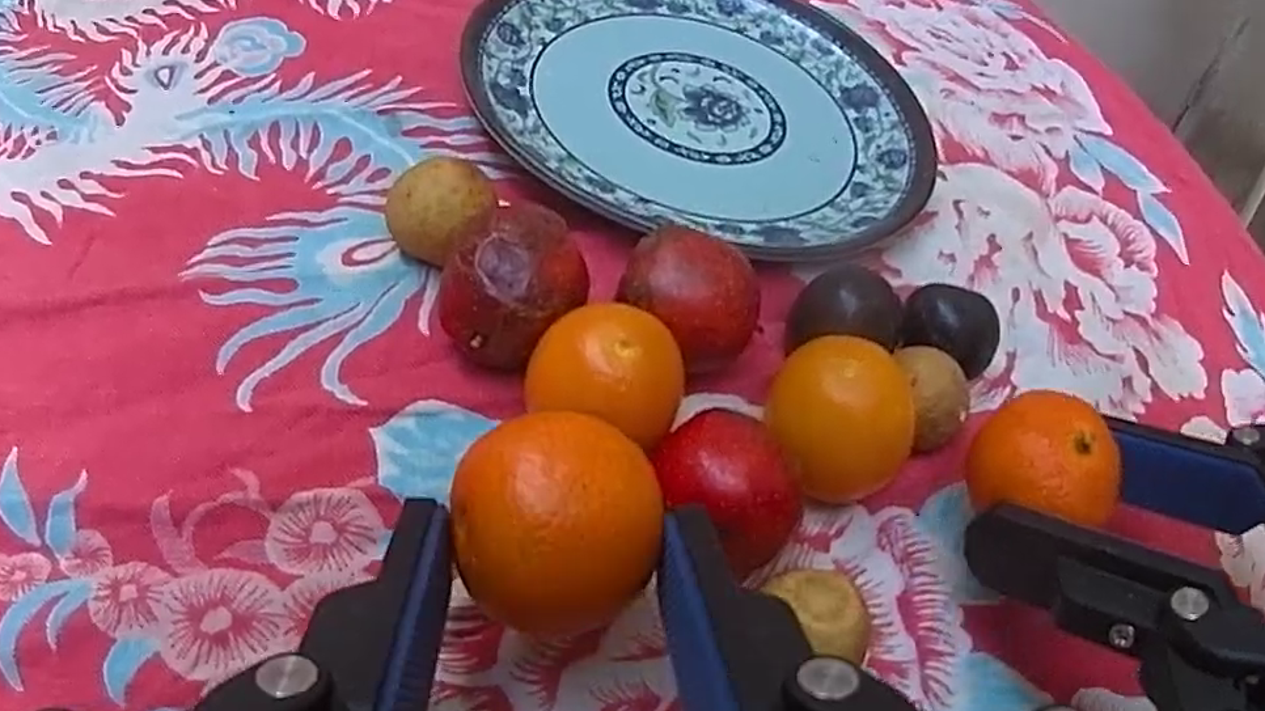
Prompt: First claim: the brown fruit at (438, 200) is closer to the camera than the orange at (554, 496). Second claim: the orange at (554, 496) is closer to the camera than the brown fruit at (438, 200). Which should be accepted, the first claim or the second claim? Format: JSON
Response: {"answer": "the second claim"}

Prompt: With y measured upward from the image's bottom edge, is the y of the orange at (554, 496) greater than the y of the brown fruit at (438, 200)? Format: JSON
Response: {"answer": "no"}

